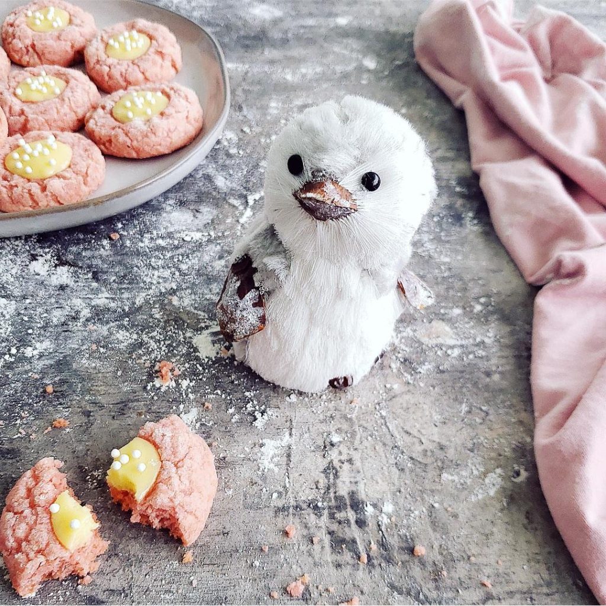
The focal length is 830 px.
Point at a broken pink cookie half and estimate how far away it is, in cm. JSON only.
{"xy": [165, 479], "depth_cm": 30.0}
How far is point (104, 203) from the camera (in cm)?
37.8
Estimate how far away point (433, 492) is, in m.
0.326
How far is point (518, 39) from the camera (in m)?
0.473
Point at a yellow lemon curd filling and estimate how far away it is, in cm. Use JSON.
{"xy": [39, 158], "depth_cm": 38.6}
